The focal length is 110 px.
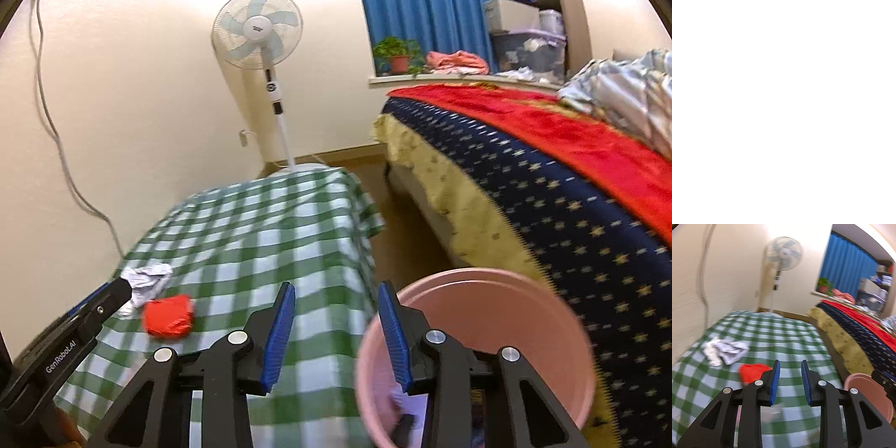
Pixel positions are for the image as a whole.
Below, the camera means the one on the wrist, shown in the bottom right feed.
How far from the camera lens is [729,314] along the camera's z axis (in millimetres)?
520

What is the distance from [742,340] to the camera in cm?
34.6

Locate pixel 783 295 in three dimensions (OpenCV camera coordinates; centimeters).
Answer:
(-1.4, -58.2, 147.8)

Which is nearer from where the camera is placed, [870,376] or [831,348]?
[870,376]

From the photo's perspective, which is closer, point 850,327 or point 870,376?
point 870,376

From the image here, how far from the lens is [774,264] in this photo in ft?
3.47

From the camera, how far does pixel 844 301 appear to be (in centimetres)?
151.8

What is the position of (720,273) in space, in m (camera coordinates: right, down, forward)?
(-0.267, -0.254, 0.322)

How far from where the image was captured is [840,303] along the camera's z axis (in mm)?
1549

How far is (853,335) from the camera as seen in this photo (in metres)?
0.50

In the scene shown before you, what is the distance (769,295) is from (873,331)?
4.549 feet

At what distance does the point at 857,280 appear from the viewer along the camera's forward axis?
1848mm

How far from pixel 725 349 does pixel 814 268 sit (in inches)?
62.13

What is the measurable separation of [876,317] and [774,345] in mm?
2513

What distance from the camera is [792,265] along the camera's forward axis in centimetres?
106.3

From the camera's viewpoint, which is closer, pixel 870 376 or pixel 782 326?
pixel 870 376

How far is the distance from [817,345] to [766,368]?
239 mm
